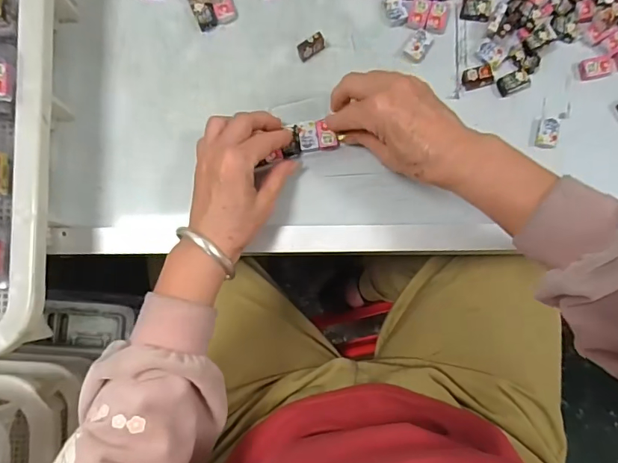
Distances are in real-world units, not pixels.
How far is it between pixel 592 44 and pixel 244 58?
1.056 feet

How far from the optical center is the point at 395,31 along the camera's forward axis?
0.43 meters

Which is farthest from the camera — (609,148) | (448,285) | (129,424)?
(448,285)

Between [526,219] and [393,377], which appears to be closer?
[526,219]

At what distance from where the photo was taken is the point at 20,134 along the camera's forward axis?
0.36m

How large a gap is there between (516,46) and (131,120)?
0.36 meters

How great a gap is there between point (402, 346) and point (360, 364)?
0.179ft

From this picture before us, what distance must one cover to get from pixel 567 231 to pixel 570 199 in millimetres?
23

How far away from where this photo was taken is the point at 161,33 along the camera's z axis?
44.3 cm

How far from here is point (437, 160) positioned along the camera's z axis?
337mm

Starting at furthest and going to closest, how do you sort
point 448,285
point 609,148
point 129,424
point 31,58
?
point 448,285 → point 609,148 → point 31,58 → point 129,424

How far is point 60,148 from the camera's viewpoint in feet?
1.42

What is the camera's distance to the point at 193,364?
0.31m

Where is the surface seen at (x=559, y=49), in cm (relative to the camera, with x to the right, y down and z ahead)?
(23.1, -16.5, 42.3)

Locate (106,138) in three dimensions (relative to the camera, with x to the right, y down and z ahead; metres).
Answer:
(-0.189, -0.085, 0.432)

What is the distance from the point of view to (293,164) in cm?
40.0

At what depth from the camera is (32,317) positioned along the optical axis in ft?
1.15

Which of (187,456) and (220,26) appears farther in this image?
(220,26)

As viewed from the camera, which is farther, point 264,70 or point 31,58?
point 264,70

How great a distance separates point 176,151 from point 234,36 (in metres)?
0.12

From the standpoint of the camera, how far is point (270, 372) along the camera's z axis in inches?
18.88

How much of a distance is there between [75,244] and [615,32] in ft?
1.74

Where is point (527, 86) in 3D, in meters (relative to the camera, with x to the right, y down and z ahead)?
(0.201, -0.131, 0.418)
